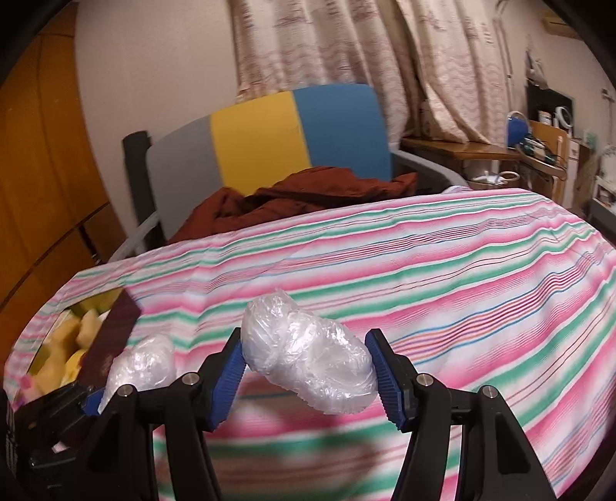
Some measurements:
> Where along the depth axis is the point at (479,162), counting from the camera?
A: 0.478 meters
B: 0.808 meters
B
> Where along the depth axis is the point at (260,237), counting from the camera?
A: 0.663 meters
B: 0.432 meters
B
> Where along the depth axis is the point at (342,334), counting from the camera?
A: 0.046 meters
B: 0.100 meters
B
> Where along the depth axis is the point at (300,105), counting from the camera?
A: 1.629 meters
B: 0.836 meters
C: 0.220 meters
D: 0.429 meters
B
> Where along the depth axis is the point at (365,205), counting from the camera?
A: 0.748 meters
B: 0.468 meters
B
